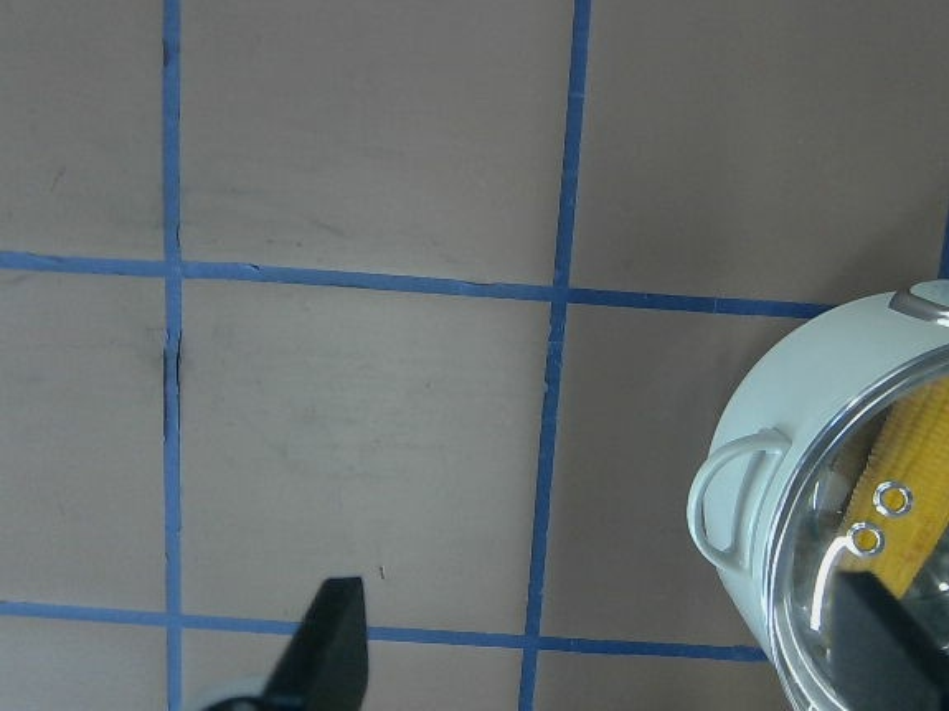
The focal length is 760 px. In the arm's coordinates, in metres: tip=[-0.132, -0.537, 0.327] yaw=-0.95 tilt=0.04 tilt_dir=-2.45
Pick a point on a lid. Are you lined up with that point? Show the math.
Lid: pixel (921, 492)
Going straight down, the gripper lands at: (550, 333)
Offset right in the picture ≈ 0.193 m
Offset up in the picture ≈ -0.072 m
Picture right, in the arm's axes = (cos(yaw), sin(yaw)) = (cos(-0.95), sin(-0.95)) = (0.582, -0.813)
Picture up, in the arm's axes = (-sin(yaw), cos(yaw)) = (0.813, 0.582)
Move = offset right × picture right + offset up × picture up = 0.193 × (0.582, -0.813) + (-0.072) × (0.813, 0.582) = (0.054, -0.199) m
Goal = tip + move = (-0.132, -0.537) + (0.054, -0.199) = (-0.078, -0.736) m
Length of the move = √(0.054² + (-0.199)²) = 0.206 m
Lined up (within 0.02 m)? 0.206 ≥ 0.02, so no
